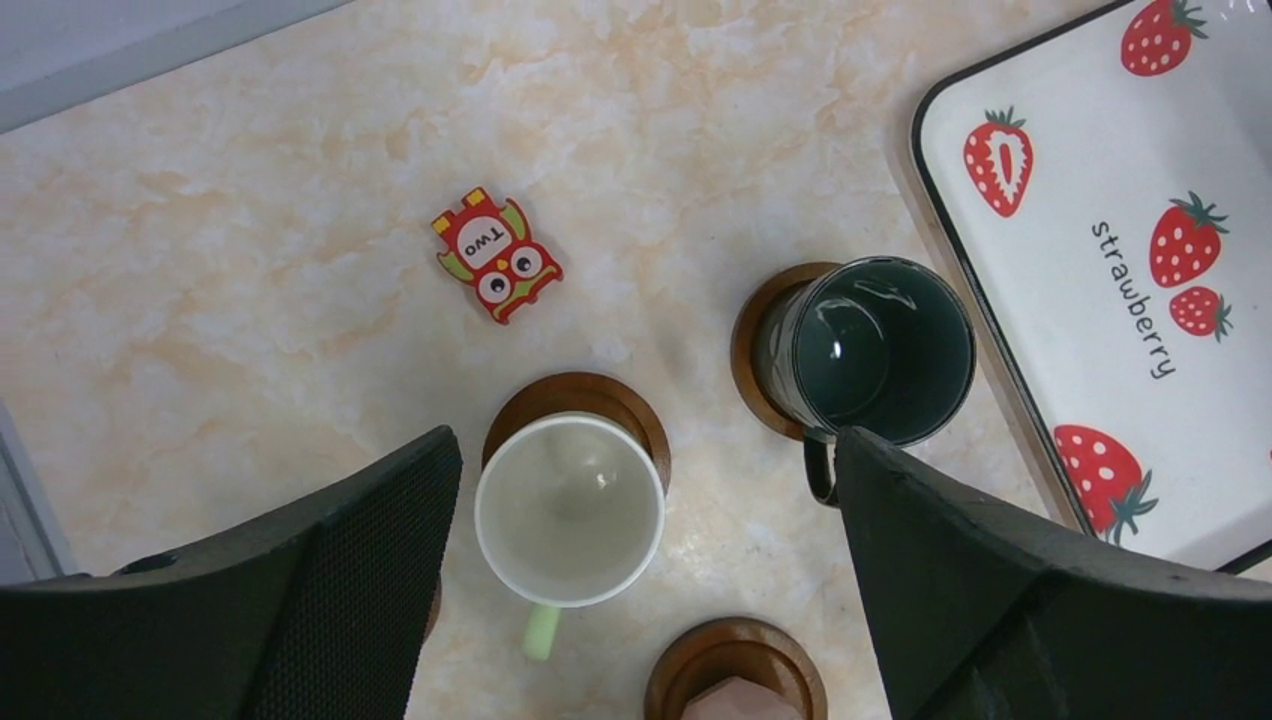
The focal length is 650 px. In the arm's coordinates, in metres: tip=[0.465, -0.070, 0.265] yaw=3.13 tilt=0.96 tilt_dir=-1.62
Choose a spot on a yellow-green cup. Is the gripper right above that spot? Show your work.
Yellow-green cup: at (570, 510)
Where the gripper would land: (631, 432)
Gap right in the picture ~ -0.032 m
Gap up in the picture ~ -0.047 m
Picture right, in the arm's axes = (cos(yaw), sin(yaw)) = (cos(3.13), sin(3.13)) = (-1.000, 0.012)
Picture up, in the arm's axes = (-sin(yaw), cos(yaw)) = (-0.012, -1.000)
Move = gap right * picture right + gap up * picture up = -0.032 * (-1.000, 0.012) + (-0.047) * (-0.012, -1.000) = (0.033, 0.047) m
New position = tip + move = (0.465, -0.070) + (0.033, 0.047) = (0.498, -0.023) m
Distance to move = sqrt(0.033**2 + 0.047**2) = 0.057 m
Lined up (within 0.02 m)? 0.057 >= 0.02, so no
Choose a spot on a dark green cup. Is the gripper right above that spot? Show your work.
Dark green cup: at (867, 347)
Where the gripper would land: (631, 432)
Gap right in the picture ~ 0.144 m
Gap up in the picture ~ 0.049 m
Picture right, in the arm's axes = (cos(yaw), sin(yaw)) = (cos(3.13), sin(3.13)) = (-1.000, 0.012)
Picture up, in the arm's axes = (-sin(yaw), cos(yaw)) = (-0.012, -1.000)
Move = gap right * picture right + gap up * picture up = 0.144 * (-1.000, 0.012) + 0.049 * (-0.012, -1.000) = (-0.145, -0.047) m
New position = tip + move = (0.465, -0.070) + (-0.145, -0.047) = (0.320, -0.117) m
Distance to move = sqrt((-0.145)**2 + (-0.047)**2) = 0.152 m
Lined up (within 0.02 m)? 0.152 >= 0.02, so no
